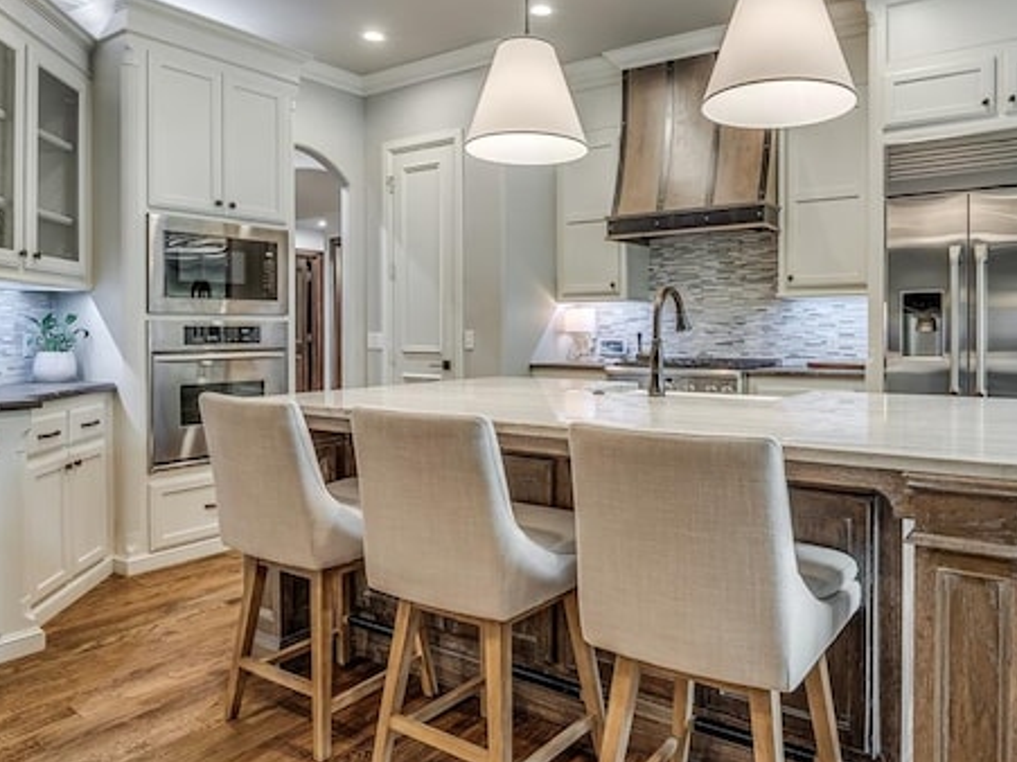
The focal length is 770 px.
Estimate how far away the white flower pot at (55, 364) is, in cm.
353.3
